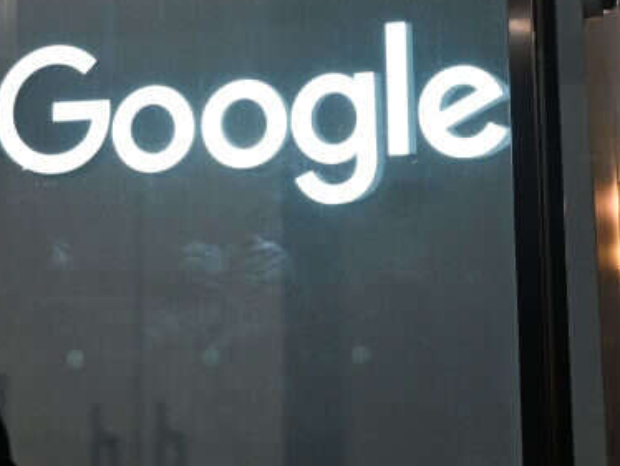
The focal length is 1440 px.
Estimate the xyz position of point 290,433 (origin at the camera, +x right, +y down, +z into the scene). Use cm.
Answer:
(-5, 47, 342)

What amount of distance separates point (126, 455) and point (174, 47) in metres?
1.01

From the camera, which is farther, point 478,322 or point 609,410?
point 609,410

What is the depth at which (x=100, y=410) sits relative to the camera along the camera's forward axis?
11.6ft

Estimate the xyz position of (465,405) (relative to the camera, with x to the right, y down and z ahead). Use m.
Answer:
(0.35, 0.39, 3.33)

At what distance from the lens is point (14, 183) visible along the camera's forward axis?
143 inches

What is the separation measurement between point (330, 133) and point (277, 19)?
0.32 m

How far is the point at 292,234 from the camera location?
3.45 meters

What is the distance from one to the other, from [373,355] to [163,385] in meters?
0.52

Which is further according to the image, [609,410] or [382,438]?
[609,410]

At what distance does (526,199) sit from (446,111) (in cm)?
31

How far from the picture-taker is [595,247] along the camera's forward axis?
4.02 metres

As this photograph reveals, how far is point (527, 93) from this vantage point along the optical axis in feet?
10.6

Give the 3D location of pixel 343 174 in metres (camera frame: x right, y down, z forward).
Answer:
(0.08, -0.14, 3.42)

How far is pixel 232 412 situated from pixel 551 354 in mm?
760

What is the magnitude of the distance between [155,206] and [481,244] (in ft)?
2.60

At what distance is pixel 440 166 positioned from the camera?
133 inches

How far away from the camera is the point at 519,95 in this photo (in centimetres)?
324

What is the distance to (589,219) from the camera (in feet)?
12.9

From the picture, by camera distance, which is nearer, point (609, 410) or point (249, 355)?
point (249, 355)

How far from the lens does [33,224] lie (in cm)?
360
